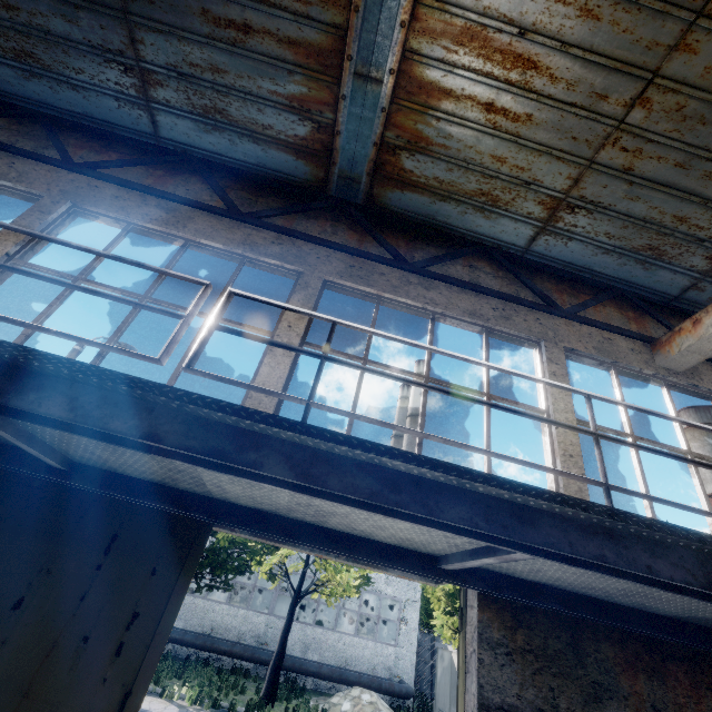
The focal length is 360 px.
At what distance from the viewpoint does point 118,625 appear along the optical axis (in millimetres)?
3217

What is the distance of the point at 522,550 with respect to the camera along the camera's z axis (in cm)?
183

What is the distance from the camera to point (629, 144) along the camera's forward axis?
17.0ft

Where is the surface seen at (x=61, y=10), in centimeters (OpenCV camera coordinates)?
(-435, -510, 526)

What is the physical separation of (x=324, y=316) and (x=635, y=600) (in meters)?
3.76

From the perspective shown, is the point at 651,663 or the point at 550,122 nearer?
the point at 651,663

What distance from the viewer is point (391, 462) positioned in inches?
65.5

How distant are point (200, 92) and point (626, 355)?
834 cm

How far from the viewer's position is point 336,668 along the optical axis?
19.8m

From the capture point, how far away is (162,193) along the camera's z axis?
19.5 ft

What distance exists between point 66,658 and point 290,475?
130 inches

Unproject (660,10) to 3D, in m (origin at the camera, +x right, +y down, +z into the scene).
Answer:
(3.52, -3.99, 4.12)

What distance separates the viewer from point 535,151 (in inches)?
218

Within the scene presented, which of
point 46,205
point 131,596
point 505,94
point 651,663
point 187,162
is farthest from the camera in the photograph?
point 187,162

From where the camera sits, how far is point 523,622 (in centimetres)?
359

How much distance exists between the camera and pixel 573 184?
18.9 feet

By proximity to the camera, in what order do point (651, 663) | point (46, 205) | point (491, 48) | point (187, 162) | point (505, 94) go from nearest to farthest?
point (651, 663)
point (491, 48)
point (505, 94)
point (46, 205)
point (187, 162)

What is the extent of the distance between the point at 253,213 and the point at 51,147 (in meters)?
3.65

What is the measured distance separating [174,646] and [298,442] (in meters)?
25.9

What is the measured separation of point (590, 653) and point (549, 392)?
3.06m

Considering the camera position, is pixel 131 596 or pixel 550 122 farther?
pixel 550 122

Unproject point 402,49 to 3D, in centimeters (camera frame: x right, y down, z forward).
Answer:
(64, -423, 491)

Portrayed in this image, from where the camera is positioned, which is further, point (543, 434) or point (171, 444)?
point (543, 434)
